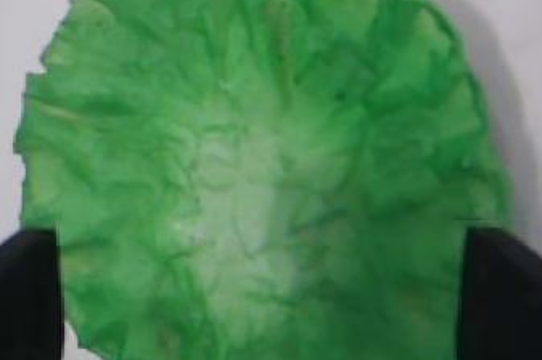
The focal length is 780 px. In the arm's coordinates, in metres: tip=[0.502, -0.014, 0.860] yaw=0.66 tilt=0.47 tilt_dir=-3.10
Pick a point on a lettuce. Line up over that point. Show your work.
Lettuce: at (258, 248)
Where the gripper would land: (353, 206)
Error right in the image: about -0.023 m
Error up in the image: about -0.012 m
Image right, in the arm's axes = (cos(yaw), sin(yaw)) = (cos(0.66), sin(0.66)) = (0.790, 0.613)
Image up, in the arm's axes = (-sin(yaw), cos(yaw)) = (-0.613, 0.790)
Move = error right * image right + error up * image up = -0.023 * (0.790, 0.613) + (-0.012) * (-0.613, 0.790) = (-0.011, -0.024) m
Target = tip + move = (0.502, -0.014) + (-0.011, -0.024) = (0.491, -0.038) m
Length of the move = sqrt((-0.011)^2 + (-0.024)^2) = 0.026 m
Lined up to begin with (within 0.02 m)? 0.026 >= 0.02, so no
